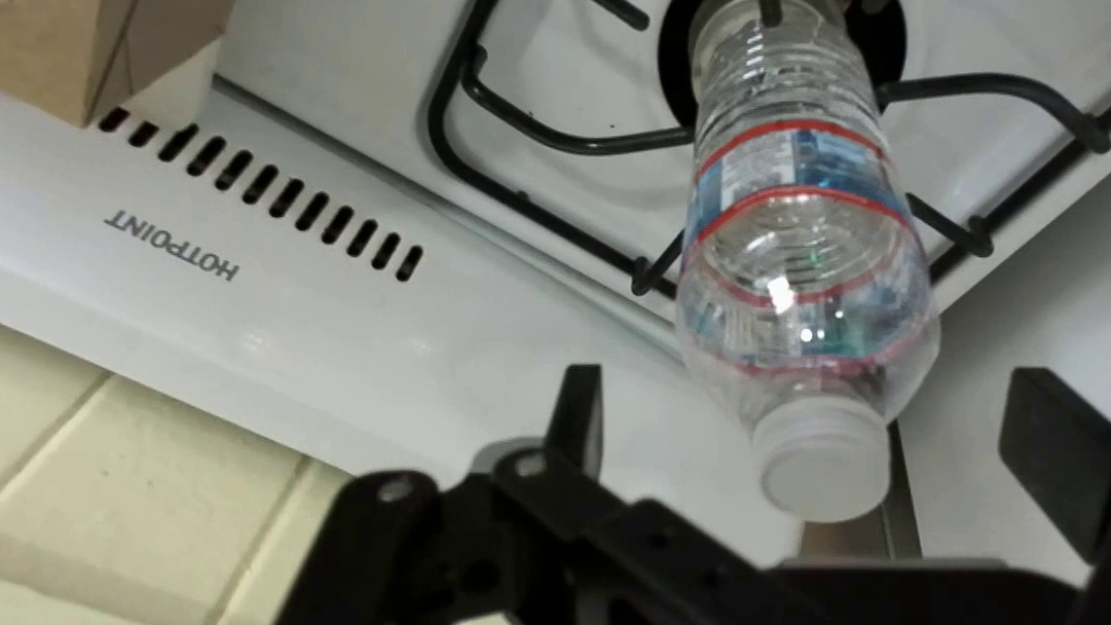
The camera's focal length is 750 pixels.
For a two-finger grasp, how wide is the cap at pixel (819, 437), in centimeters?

Around 2.6 centimeters, I'd say.

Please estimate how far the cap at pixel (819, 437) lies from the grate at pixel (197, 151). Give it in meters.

Looks like 0.274 meters.

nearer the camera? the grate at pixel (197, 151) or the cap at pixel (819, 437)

The cap.

